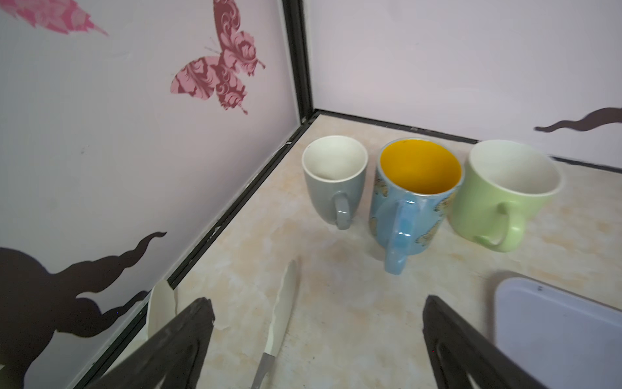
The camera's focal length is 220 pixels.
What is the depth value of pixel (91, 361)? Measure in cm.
About 25.8 centimetres
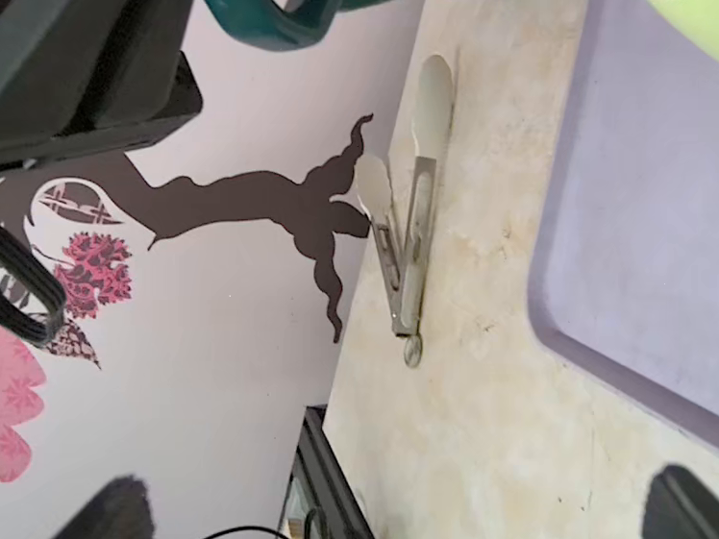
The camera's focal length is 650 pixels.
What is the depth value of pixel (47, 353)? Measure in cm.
About 74.3 centimetres
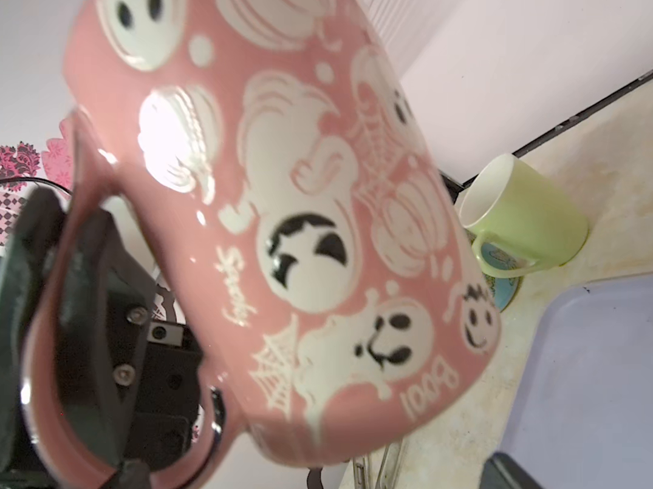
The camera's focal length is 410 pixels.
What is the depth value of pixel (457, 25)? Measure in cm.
About 57.0 centimetres
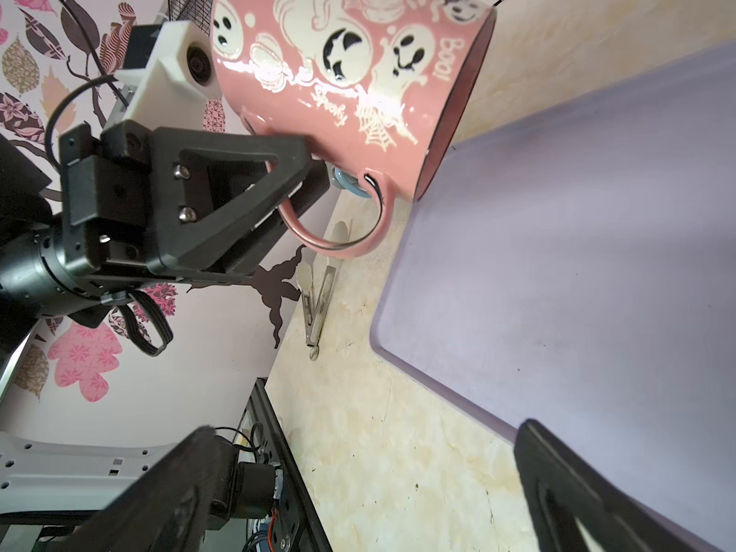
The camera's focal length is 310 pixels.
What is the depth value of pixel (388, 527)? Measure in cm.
About 29.3 centimetres
